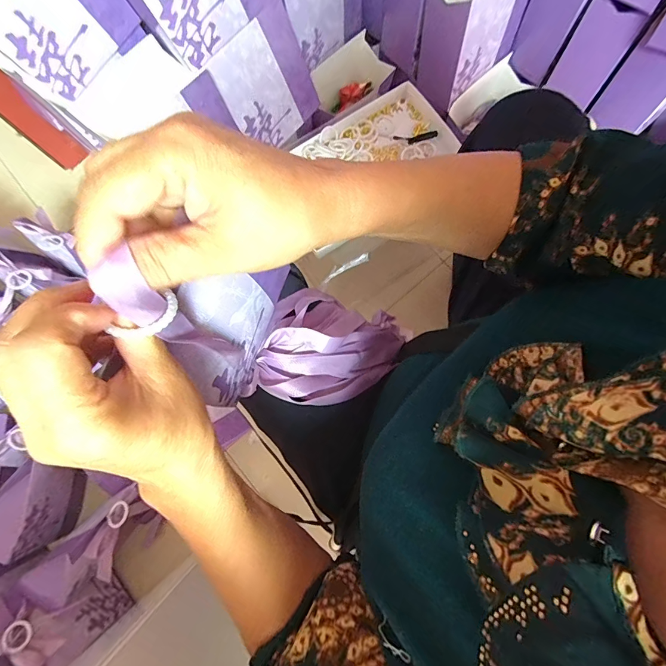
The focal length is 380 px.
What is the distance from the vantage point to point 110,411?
0.153 m

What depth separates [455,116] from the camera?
661 mm

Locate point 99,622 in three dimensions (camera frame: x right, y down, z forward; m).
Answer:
(-0.374, 0.463, 0.602)

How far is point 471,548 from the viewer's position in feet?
0.551

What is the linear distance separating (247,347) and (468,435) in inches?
7.34

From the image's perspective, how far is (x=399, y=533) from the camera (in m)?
0.210

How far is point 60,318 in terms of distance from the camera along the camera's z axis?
145 millimetres

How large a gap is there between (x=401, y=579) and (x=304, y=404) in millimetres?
192

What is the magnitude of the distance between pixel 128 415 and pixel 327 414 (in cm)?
23.2

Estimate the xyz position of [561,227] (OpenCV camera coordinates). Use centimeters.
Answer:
(14.4, -6.7, 23.7)

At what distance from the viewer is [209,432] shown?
0.667 ft

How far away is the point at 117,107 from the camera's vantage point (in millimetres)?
465

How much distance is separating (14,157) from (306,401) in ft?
2.492

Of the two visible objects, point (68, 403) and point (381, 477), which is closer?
point (68, 403)

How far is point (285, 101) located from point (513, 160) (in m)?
0.419

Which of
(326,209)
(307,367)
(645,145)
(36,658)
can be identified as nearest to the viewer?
(326,209)

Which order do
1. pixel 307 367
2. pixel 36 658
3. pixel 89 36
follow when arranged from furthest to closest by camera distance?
pixel 36 658 → pixel 89 36 → pixel 307 367

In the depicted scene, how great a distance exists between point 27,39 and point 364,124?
39.8 centimetres

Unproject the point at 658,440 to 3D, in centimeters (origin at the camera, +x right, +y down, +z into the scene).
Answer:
(12.7, 4.2, 14.7)

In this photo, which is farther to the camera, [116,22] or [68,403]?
[116,22]

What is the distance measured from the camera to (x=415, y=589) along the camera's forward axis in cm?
18.6

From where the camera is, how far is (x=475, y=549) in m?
0.167

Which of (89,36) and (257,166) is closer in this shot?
(257,166)
